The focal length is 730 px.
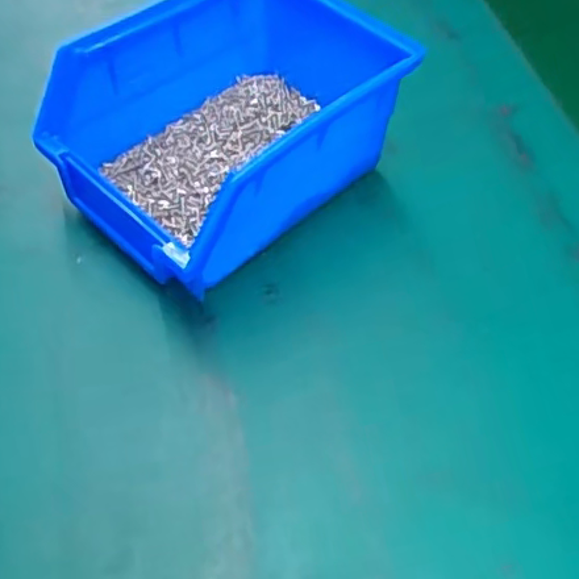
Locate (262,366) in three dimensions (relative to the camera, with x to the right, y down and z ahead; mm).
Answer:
(-11, 32, 310)

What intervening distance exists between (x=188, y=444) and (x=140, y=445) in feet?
0.06

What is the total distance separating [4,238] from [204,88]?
0.12m

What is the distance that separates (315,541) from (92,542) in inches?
3.08

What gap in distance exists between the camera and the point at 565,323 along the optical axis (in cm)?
32.1

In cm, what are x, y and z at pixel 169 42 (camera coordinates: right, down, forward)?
(-5.6, -11.5, 34.1)

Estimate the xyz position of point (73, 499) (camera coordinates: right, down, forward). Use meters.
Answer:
(-0.078, 0.076, 0.272)

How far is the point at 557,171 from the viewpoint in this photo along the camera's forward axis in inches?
14.90

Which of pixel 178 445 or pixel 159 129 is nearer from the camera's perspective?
pixel 178 445

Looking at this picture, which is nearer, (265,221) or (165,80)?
(265,221)

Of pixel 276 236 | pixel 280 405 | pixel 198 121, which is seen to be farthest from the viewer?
pixel 198 121

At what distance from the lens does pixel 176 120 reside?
1.210 ft

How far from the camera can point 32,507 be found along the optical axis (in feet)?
0.89

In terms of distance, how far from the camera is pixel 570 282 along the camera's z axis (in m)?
0.33

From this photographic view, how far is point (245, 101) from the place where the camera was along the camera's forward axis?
14.92 inches

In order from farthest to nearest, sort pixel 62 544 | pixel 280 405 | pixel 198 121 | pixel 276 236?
pixel 198 121 → pixel 276 236 → pixel 280 405 → pixel 62 544

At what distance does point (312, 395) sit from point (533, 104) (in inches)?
8.86

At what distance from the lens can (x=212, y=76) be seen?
1.226 feet

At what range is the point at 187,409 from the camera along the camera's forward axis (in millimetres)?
296

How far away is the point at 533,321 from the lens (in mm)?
321

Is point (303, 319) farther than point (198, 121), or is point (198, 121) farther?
point (198, 121)

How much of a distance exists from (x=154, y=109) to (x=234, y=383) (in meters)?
0.14

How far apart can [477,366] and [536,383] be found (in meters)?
0.03
